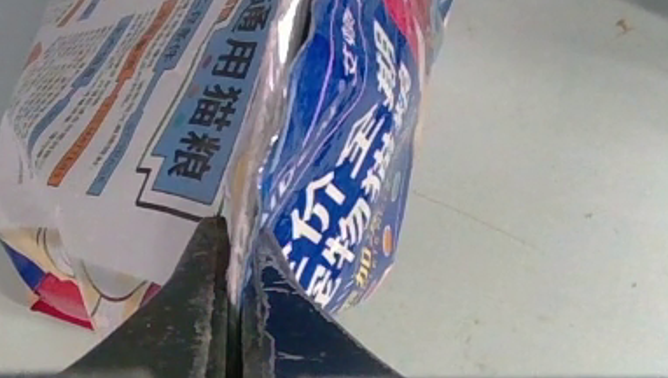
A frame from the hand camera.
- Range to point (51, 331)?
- 38.4 cm
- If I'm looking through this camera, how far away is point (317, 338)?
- 9.0 cm
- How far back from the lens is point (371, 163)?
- 21.0 cm
